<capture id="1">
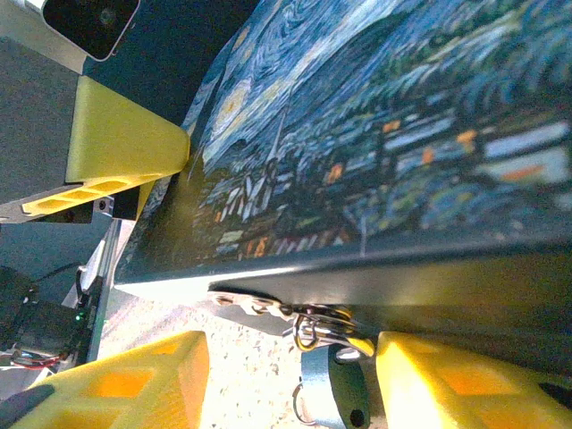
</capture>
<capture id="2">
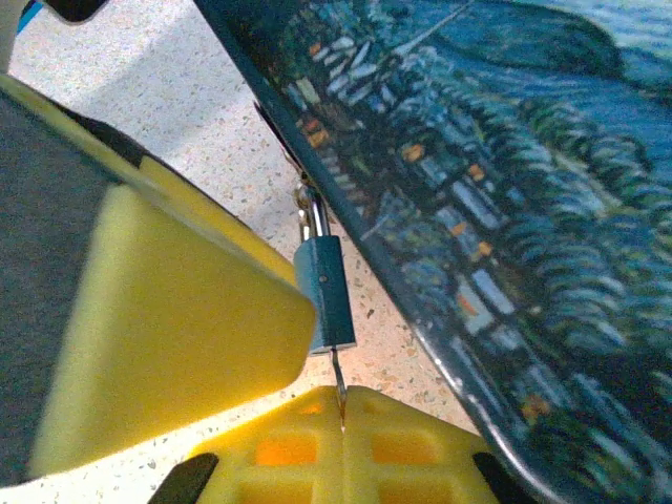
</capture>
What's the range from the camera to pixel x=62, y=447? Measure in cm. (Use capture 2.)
4.4 cm or so.
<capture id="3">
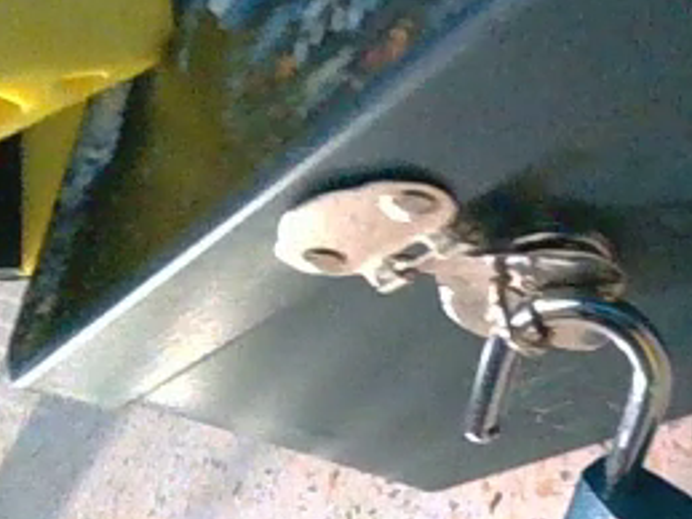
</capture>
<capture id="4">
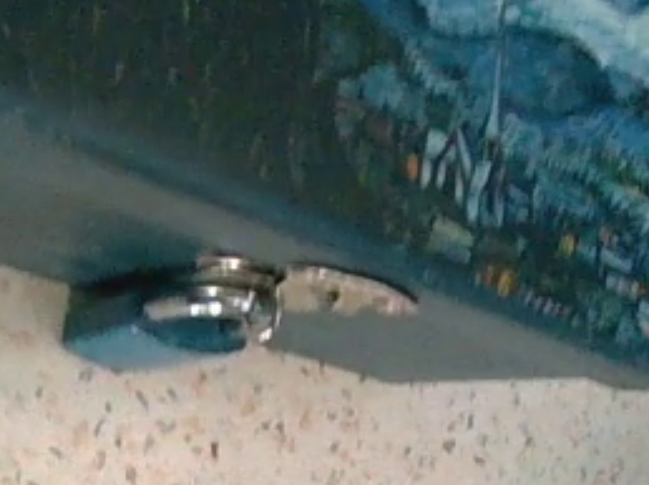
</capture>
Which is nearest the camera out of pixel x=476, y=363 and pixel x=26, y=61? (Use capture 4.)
pixel x=26, y=61
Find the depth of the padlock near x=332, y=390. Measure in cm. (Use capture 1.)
10.4 cm, roughly.
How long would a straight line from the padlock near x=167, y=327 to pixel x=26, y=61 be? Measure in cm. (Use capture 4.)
Around 7.2 cm.
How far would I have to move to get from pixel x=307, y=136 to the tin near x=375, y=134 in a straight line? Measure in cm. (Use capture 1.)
Estimated: 1.7 cm.
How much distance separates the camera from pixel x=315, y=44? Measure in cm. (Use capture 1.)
Roughly 8.1 cm from the viewpoint.
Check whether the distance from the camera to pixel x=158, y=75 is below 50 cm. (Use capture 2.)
Yes.
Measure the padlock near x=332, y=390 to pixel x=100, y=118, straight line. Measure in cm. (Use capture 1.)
11.1 cm or so.
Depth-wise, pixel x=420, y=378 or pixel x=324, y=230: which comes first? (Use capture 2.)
Pretty sure it's pixel x=324, y=230.
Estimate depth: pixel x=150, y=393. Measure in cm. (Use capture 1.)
Somewhere near 6.2 cm.
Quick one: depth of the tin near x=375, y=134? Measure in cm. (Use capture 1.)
Close to 4.8 cm.
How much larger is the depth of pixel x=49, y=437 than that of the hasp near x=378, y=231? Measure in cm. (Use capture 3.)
Just about 32.4 cm.
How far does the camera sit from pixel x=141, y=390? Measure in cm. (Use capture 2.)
It's 4.8 cm away.
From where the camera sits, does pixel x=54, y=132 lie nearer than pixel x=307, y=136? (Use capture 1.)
No.
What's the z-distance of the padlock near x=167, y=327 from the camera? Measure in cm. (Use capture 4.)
About 16.2 cm from the camera.
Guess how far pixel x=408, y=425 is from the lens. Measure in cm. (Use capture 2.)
I'd say 7.2 cm.
